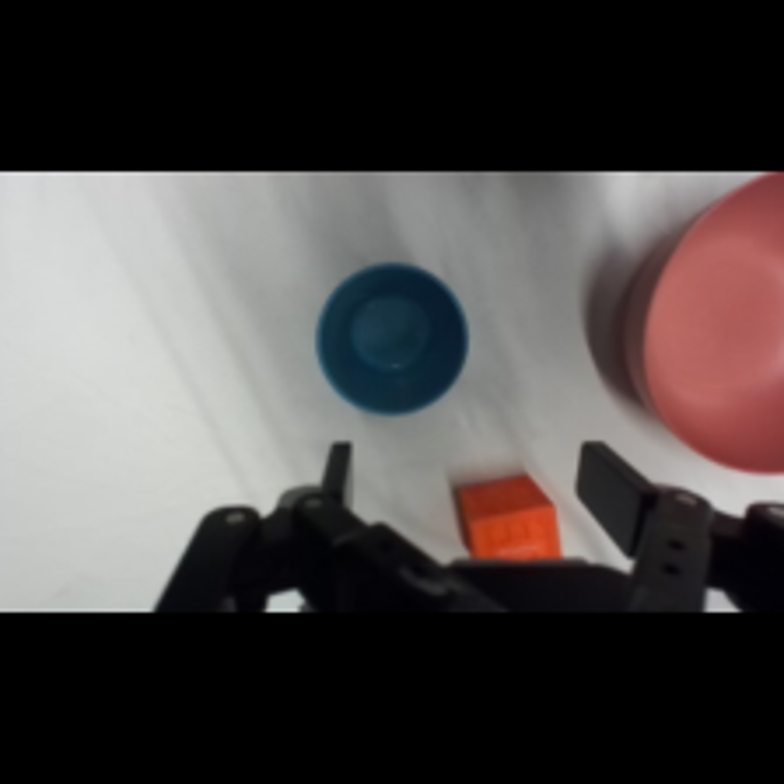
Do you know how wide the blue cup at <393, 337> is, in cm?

around 9.3 cm

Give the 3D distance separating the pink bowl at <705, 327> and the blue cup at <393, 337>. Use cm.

around 21.2 cm

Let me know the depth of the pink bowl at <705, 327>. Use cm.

around 28.7 cm

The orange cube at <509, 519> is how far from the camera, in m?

around 0.272 m

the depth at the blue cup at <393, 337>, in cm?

around 29.0 cm

